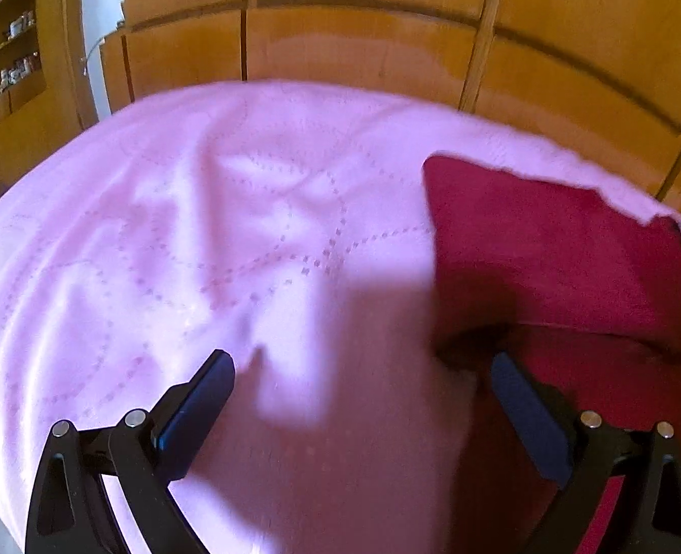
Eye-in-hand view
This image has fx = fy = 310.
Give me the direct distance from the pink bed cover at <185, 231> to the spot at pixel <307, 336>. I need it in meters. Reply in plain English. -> A string stretched from the pink bed cover at <185, 231> to the spot at pixel <307, 336> would measure 0.102 meters.
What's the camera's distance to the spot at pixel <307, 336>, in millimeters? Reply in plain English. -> The spot at pixel <307, 336> appears at a camera distance of 138 millimeters.
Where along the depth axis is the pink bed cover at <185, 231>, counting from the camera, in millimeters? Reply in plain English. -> The depth of the pink bed cover at <185, 231> is 173 millimeters.
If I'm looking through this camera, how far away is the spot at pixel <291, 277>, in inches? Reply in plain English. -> The spot at pixel <291, 277> is at a depth of 6.3 inches.
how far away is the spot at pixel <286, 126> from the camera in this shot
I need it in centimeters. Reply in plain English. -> The camera sees the spot at pixel <286, 126> at a depth of 27.5 centimeters.
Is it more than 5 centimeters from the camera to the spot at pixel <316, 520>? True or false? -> True
